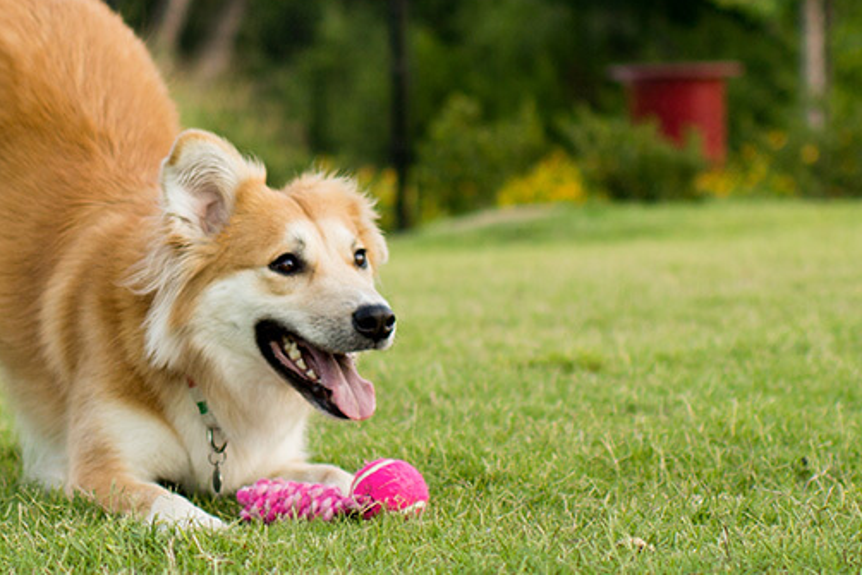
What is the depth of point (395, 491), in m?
3.174
